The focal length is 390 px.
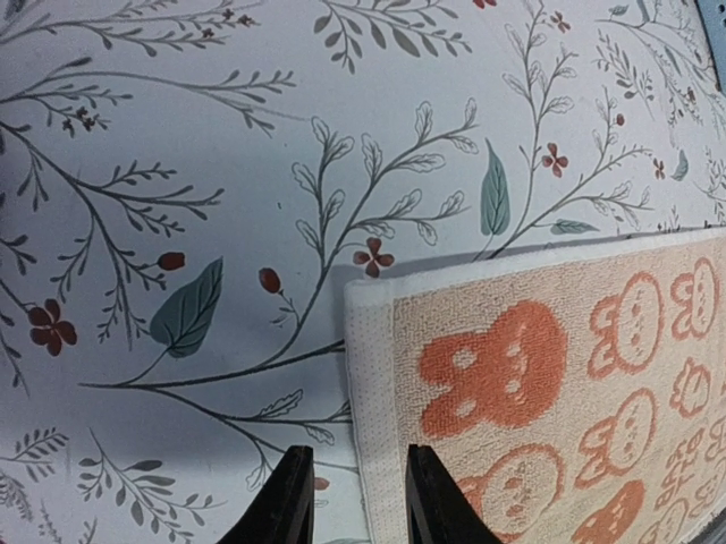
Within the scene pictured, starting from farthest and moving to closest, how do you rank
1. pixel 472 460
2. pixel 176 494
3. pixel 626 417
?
pixel 626 417, pixel 472 460, pixel 176 494

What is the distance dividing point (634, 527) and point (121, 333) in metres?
0.300

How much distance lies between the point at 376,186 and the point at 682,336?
0.198 m

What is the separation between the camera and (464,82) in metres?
0.130

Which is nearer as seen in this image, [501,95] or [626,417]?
[501,95]

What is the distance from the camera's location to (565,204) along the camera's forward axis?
0.141 meters

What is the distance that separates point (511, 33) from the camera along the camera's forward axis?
0.444ft

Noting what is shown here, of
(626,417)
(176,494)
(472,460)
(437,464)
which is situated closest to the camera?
(437,464)

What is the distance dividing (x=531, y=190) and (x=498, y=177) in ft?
0.053

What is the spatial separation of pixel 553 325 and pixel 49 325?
183 millimetres

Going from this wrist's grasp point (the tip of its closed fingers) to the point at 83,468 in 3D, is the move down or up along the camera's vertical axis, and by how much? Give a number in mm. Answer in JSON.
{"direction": "down", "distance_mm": 19}

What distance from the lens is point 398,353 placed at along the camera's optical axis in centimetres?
12.6

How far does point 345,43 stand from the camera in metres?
0.119

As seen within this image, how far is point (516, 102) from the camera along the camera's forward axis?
0.445 feet

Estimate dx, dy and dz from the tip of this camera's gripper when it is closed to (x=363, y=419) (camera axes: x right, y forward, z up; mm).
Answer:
(1, 28, 1)

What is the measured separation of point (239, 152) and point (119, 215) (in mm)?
43

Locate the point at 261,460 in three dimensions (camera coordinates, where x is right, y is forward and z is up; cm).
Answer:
(-3.2, 11.4, -6.4)

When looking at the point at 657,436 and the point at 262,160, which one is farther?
the point at 657,436

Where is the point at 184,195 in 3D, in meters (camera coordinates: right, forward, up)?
(-0.053, 0.108, 0.022)

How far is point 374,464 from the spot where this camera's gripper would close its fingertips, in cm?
3.5

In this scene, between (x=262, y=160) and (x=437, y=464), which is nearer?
(x=437, y=464)

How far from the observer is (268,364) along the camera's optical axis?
11.5 cm

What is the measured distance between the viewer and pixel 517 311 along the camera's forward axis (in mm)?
136

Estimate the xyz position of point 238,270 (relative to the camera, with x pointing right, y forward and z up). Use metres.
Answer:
(-0.036, 0.112, -0.001)

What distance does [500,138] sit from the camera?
0.438 ft

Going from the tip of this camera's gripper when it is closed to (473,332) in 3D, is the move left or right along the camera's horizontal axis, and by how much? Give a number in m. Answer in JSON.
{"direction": "right", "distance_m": 0.040}

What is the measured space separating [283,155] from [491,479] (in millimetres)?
146
